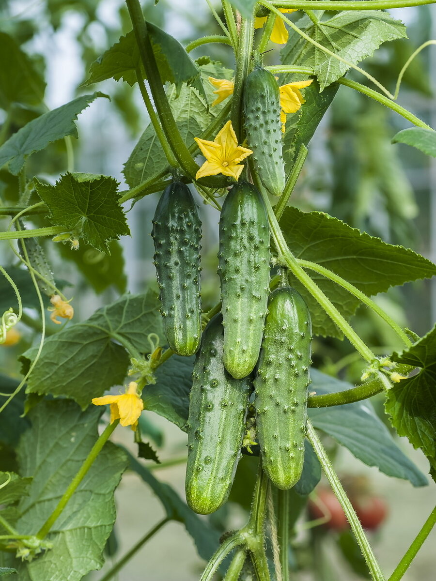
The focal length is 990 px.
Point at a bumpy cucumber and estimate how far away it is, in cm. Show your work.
Pixel: (284, 387)
Endpoints: (280, 487), (287, 286)
Apparent size = sqrt((287 - 280)**2 + (487 - 286)**2) = 201 px
Actual size ~ 10.7 cm
Depth = focal length * actual size / apparent size = 990 * 10.7 / 201 = 52.7 cm
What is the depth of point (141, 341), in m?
0.686
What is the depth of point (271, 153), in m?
0.524
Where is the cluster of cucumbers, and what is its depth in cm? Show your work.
Pixel: (242, 322)
Endpoints: (225, 499), (249, 74)
Apparent size = sqrt((249 - 225)**2 + (499 - 74)**2) = 426 px
Actual size ~ 22.8 cm
Depth = focal length * actual size / apparent size = 990 * 22.8 / 426 = 53.0 cm
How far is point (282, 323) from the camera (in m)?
0.531
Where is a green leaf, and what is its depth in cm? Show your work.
Pixel: (94, 349)
Endpoints: (26, 392), (158, 305)
Apparent size = sqrt((158 - 26)**2 + (392 - 305)**2) = 158 px
Actual size ~ 10.7 cm
Depth = focal length * actual size / apparent size = 990 * 10.7 / 158 = 67.0 cm
